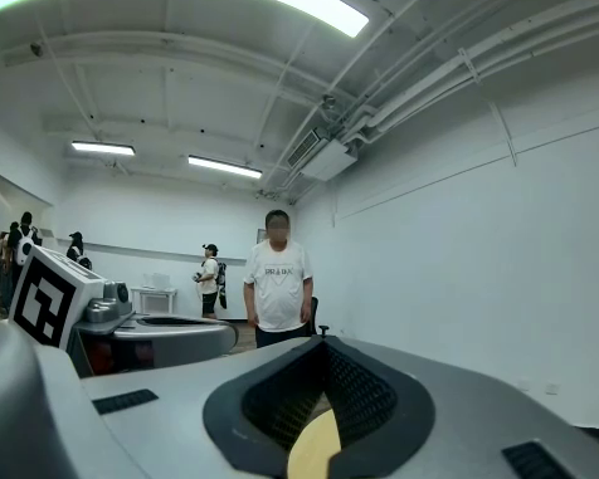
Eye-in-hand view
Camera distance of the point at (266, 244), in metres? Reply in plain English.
Somewhere near 1.62 m.

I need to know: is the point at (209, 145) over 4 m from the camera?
No.

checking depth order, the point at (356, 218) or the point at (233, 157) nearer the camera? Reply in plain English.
That's the point at (356, 218).

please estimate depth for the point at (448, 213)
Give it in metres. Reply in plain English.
It's about 1.43 m away.

